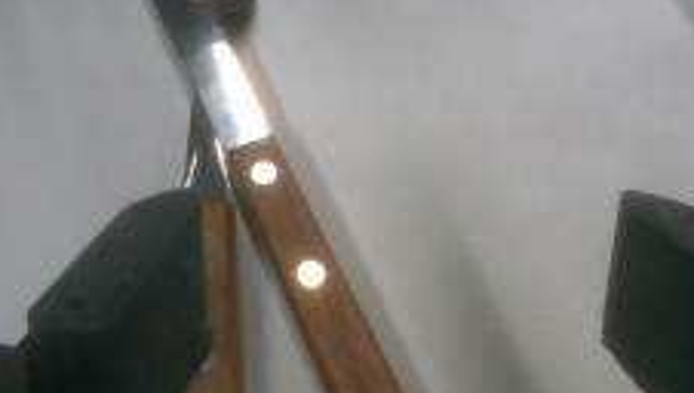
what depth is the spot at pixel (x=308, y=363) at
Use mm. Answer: 159 millimetres.
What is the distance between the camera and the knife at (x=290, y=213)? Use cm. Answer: 15.6 centimetres.
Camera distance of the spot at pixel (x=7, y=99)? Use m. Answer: 0.190 metres.
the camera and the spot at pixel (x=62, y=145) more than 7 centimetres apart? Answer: Yes.
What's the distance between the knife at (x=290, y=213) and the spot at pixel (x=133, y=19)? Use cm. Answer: 8.2 centimetres.
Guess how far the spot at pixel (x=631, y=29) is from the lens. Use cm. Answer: 17.2 centimetres.
